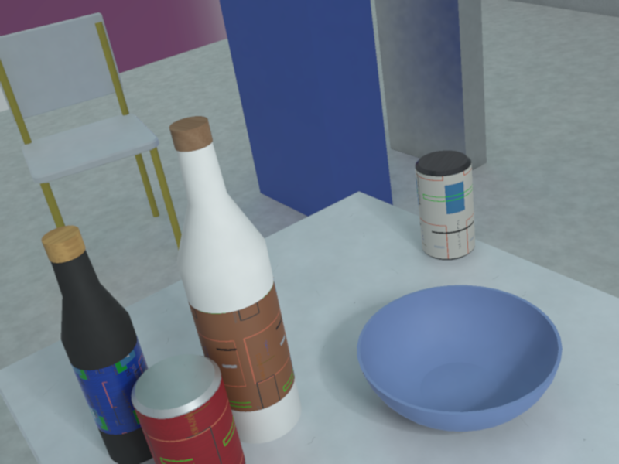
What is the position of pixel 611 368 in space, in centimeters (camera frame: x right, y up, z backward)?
(28.4, -12.9, -65.1)

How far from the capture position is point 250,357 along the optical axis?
0.59 meters

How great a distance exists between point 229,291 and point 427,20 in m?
2.33

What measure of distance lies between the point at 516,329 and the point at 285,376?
0.23 m

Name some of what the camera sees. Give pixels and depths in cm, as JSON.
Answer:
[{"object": "bottle", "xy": [233, 294], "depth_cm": 55.9}, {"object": "can", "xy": [446, 204], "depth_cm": 81.1}, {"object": "bowl", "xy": [459, 356], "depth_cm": 69.0}]

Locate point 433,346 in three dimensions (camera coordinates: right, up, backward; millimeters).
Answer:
(126, -116, -701)

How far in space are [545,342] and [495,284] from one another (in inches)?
6.50

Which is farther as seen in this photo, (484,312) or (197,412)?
(484,312)

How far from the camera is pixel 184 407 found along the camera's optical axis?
536 millimetres

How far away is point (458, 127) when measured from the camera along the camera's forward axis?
2.77m

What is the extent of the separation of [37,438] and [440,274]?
0.48 m

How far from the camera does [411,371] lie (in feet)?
2.23

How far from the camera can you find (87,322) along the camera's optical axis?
57.0 centimetres

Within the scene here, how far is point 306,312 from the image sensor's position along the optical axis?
0.81 metres

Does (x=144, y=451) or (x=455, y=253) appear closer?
(x=144, y=451)

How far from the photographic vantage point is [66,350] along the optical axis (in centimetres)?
58.5

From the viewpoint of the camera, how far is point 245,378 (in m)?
0.60

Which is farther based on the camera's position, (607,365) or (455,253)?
(455,253)
